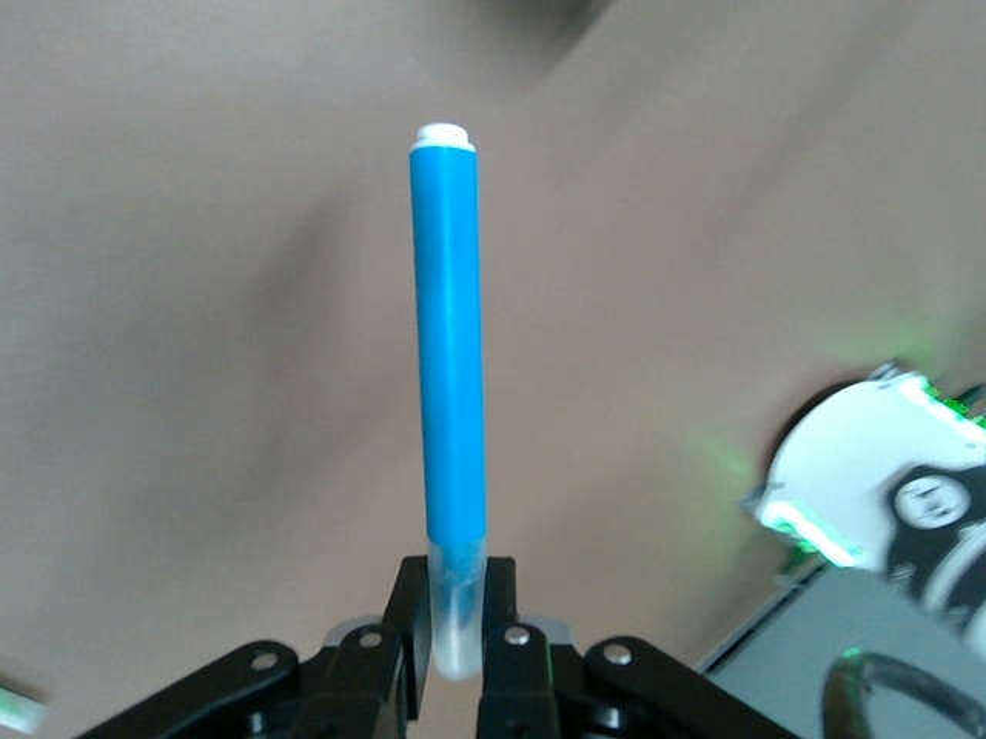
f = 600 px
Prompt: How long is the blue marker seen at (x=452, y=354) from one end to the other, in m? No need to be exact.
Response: 0.13 meters

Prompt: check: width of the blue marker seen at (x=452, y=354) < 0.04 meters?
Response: yes

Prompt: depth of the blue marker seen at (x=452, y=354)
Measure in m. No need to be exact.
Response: 0.13 meters

